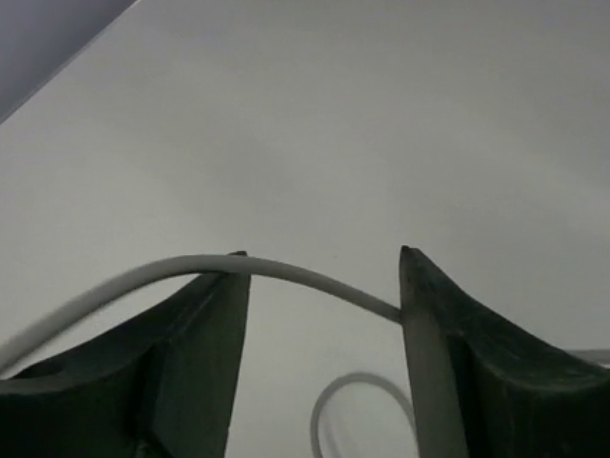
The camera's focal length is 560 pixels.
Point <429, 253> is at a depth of 30.5cm.
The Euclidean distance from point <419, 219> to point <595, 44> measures 15.7cm.
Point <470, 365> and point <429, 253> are 23.5cm apart.
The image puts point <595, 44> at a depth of 32.6cm.
